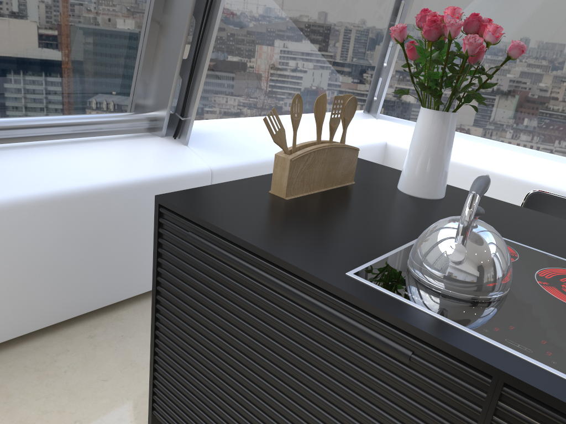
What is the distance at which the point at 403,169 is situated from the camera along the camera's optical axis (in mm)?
1668

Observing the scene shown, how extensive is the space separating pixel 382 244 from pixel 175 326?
2.11ft

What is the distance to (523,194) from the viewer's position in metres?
3.08

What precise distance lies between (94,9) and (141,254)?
110 cm

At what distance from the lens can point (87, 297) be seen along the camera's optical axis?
84.3 inches

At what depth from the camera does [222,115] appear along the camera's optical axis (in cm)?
306

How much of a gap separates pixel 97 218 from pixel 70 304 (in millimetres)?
389

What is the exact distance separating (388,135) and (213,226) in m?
2.81

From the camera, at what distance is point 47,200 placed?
1868mm

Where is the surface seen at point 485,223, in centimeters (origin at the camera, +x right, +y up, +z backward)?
(44, -3, -106)

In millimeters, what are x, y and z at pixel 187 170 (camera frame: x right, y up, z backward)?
(-459, 201, -2359)

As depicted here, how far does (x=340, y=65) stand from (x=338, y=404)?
9.85ft

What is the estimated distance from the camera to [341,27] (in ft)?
11.1

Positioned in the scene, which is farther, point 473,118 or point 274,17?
point 473,118

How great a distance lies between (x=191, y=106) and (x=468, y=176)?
6.35ft

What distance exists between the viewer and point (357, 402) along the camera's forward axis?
101 cm

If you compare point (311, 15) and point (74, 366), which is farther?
point (311, 15)

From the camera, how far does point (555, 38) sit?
3.08 metres

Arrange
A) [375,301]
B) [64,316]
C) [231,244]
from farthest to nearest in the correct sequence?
[64,316] > [231,244] > [375,301]

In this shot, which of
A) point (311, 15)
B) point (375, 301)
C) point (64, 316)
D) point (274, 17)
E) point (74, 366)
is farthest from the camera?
point (311, 15)

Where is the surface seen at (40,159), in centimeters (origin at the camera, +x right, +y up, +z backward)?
(-100, 22, -202)

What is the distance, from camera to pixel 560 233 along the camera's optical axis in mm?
1455

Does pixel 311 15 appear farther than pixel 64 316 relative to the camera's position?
Yes
